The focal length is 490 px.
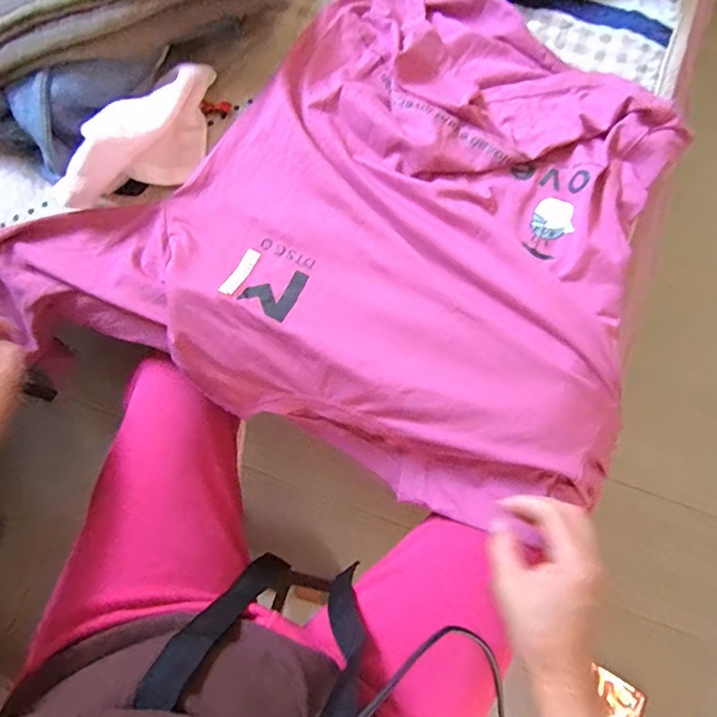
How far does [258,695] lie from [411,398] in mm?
244

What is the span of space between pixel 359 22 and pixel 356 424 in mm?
426

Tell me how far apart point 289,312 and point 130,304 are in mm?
144

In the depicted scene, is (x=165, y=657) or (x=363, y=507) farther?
(x=363, y=507)

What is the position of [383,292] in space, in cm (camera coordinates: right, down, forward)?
(2.2, -6.0, 44.3)

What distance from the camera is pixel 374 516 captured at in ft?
2.80

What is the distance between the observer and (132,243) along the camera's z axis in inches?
17.98

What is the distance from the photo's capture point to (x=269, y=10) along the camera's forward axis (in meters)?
0.52

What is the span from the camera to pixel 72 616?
41.7 centimetres

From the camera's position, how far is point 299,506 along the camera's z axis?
2.851 ft

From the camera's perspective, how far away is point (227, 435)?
1.667 feet

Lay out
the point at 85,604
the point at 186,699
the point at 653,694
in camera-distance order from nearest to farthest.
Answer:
1. the point at 186,699
2. the point at 85,604
3. the point at 653,694

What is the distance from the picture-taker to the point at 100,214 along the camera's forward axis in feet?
1.53

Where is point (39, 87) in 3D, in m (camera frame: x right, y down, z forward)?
(-0.286, -0.244, 0.435)

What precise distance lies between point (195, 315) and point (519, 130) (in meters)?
0.37

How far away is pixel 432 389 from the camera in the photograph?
0.43 m

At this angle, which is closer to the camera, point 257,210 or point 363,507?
point 257,210

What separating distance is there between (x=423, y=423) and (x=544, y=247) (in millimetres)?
204

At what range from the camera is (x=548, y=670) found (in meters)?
0.33

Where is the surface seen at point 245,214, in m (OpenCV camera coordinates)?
(-0.108, -0.137, 0.465)

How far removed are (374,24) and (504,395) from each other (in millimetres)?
416

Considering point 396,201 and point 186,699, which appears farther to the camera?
point 396,201

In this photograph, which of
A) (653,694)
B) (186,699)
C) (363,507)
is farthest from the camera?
(653,694)
